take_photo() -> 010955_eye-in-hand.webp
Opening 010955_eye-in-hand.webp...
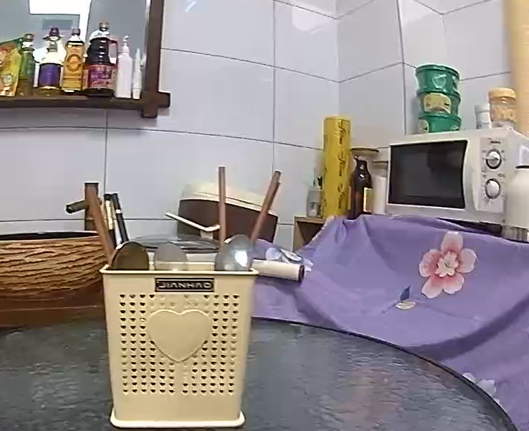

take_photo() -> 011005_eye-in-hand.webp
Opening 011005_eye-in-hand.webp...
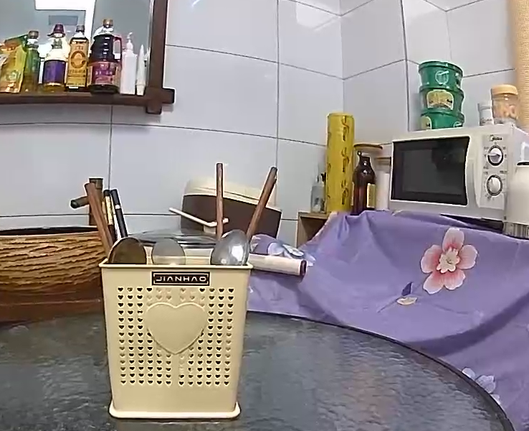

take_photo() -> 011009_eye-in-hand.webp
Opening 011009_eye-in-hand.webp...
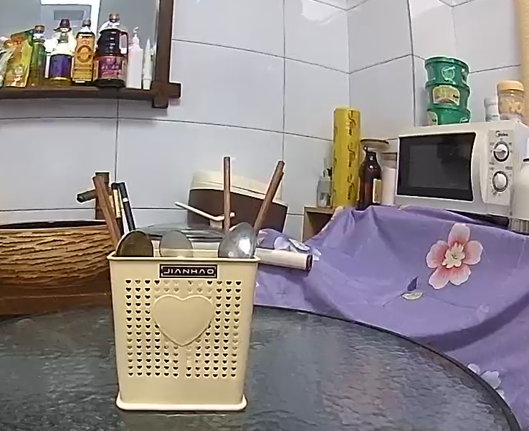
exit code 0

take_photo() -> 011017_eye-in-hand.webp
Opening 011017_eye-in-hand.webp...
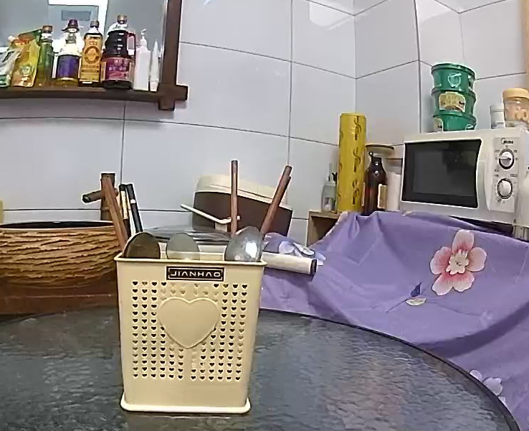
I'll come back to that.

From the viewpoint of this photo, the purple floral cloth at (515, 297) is seventy-nine centimetres away.
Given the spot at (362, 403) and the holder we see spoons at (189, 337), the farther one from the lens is the spot at (362, 403).
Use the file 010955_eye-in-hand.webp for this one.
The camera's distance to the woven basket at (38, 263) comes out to eighty-seven centimetres.
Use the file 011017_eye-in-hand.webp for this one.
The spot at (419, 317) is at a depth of ninety-four centimetres.
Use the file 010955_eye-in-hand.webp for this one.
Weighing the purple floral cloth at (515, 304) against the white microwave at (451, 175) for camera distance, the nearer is the purple floral cloth.
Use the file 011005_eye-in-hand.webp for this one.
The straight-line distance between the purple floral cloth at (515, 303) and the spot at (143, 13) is one hundred forty-one centimetres.
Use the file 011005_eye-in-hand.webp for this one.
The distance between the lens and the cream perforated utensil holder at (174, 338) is forty centimetres.
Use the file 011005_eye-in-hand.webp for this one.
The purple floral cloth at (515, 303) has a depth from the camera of seventy-seven centimetres.
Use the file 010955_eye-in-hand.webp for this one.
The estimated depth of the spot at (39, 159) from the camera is one hundred twenty-five centimetres.
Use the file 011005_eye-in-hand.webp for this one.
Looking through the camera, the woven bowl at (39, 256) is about eighty-eight centimetres away.
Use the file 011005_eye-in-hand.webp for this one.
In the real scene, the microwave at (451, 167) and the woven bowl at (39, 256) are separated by one hundred seven centimetres, point to point.
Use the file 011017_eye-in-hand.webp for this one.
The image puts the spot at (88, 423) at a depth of thirty-six centimetres.
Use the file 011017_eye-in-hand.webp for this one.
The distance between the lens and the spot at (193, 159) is one hundred forty-eight centimetres.
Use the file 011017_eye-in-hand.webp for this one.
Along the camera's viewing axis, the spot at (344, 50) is one hundred seventy-three centimetres out.
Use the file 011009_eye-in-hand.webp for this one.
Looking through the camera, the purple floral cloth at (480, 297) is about eighty-six centimetres away.
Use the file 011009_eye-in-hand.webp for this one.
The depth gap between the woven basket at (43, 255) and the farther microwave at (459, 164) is twenty-four centimetres.
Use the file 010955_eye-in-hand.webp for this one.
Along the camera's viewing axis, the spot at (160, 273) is thirty-eight centimetres out.
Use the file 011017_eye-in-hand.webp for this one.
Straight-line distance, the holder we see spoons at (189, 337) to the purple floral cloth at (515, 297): seventy-one centimetres.
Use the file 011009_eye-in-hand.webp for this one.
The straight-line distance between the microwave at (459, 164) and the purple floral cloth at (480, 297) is forty-two centimetres.
